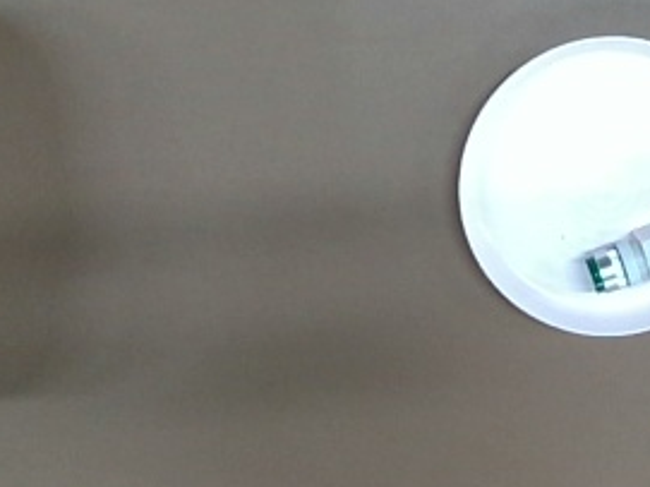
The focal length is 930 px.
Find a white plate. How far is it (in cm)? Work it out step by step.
Position in the image: (612, 135)
Opposite edges: (609, 37), (609, 334)
Apparent size = 334 - 37 = 297 px
Actual size ≈ 18.4 cm
Depth = focal length * actual size / apparent size = 930 * 18.4 / 297 = 57.6 cm
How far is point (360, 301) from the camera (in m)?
0.598
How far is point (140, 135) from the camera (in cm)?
58.3
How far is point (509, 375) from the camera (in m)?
0.604
